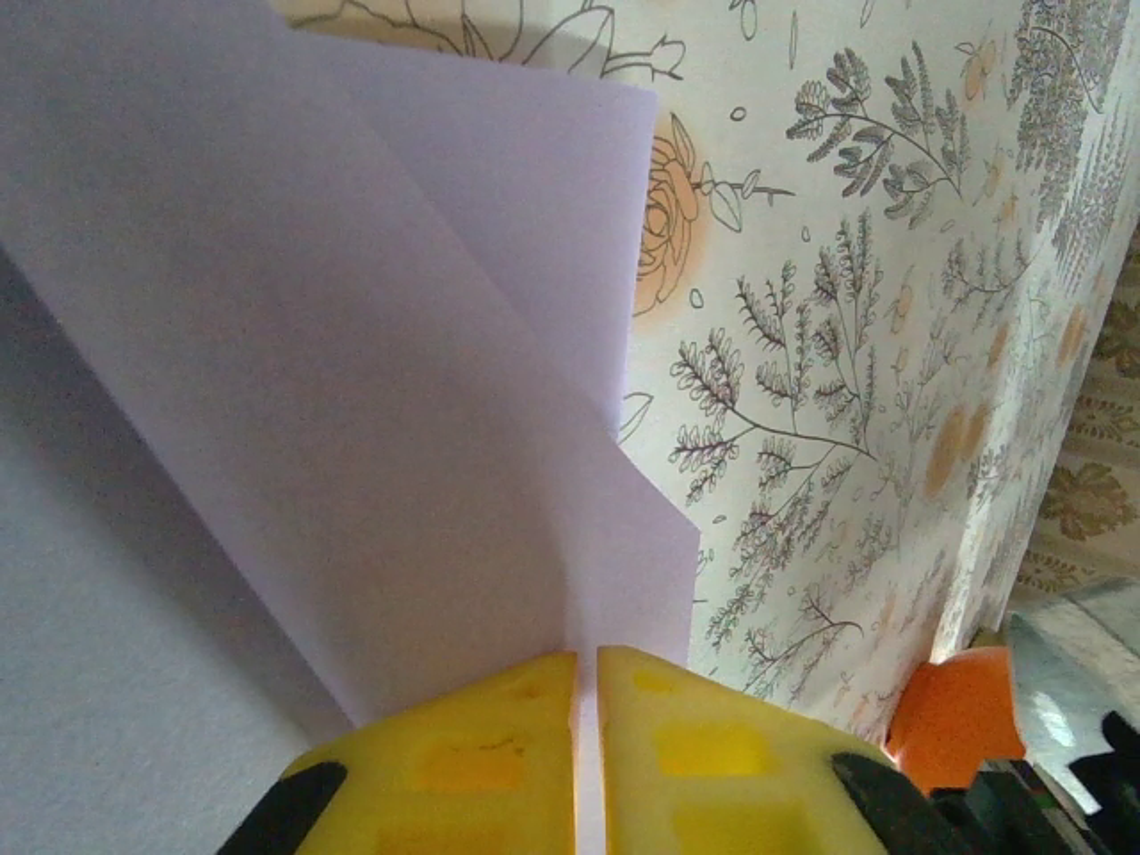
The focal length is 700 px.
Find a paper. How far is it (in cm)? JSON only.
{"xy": [430, 506], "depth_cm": 7.8}
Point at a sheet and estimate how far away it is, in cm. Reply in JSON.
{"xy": [893, 200], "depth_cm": 16.6}
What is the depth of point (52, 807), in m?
0.064
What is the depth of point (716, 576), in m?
0.153
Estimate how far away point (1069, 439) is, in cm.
57.5
